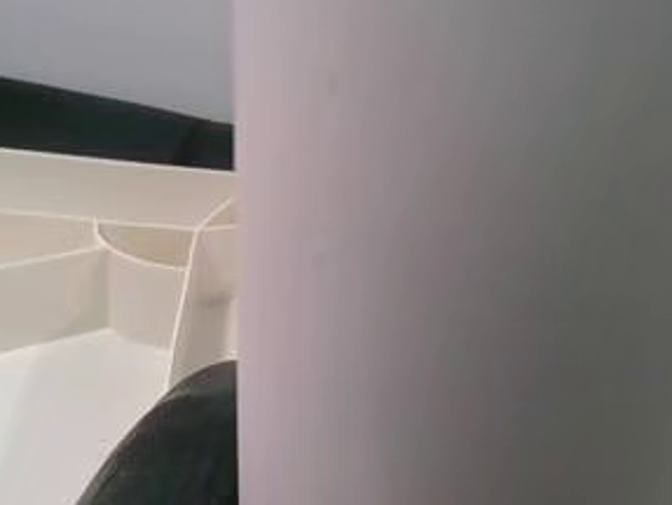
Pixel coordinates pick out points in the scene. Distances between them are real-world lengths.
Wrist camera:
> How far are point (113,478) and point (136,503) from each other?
0.4 centimetres.
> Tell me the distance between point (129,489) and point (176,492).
0.3 centimetres.
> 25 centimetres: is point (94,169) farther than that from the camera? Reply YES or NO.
YES.
